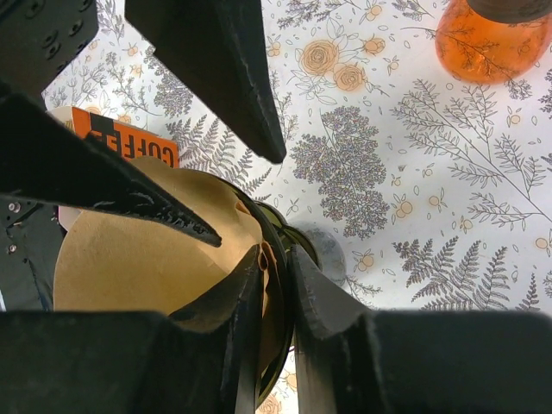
The depth of pixel (109, 128) is 12.0 inches.
In this image, the depth of the orange coffee box @ (122, 142) is roughly 12.4 inches.
In this photo, of pixel (97, 389) and pixel (266, 348), the more distant one is pixel (266, 348).
